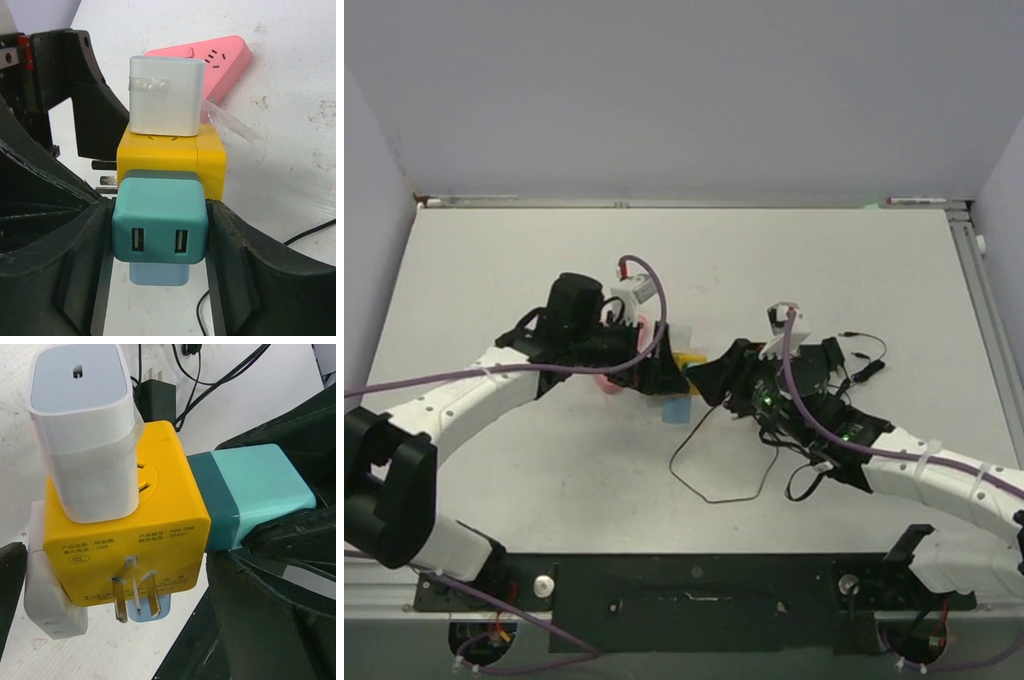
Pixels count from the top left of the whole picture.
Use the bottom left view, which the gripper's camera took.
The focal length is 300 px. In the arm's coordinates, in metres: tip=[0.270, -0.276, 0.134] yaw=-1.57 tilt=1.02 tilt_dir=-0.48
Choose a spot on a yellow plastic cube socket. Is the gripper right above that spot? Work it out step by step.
Yellow plastic cube socket: at (131, 519)
Going straight down, the gripper lands at: (115, 549)
Offset right in the picture ≈ -0.022 m (measured in the arm's xy plane; from this camera angle, the point appears right of the landing spot)
Offset up in the picture ≈ 0.016 m
Picture right, in the arm's axes = (cos(yaw), sin(yaw)) = (cos(-1.57), sin(-1.57)) = (0.001, -1.000)
Picture up, in the arm's axes = (-sin(yaw), cos(yaw)) = (1.000, 0.001)
Move = offset right × picture right + offset up × picture up = -0.022 × (0.001, -1.000) + 0.016 × (1.000, 0.001) = (0.016, 0.022) m
Goal = tip + move = (0.270, -0.276) + (0.016, 0.022) = (0.286, -0.254) m
Distance to move = √(0.016² + 0.022²) = 0.027 m
Lined up (within 0.02 m)? 0.027 ≥ 0.02, so no
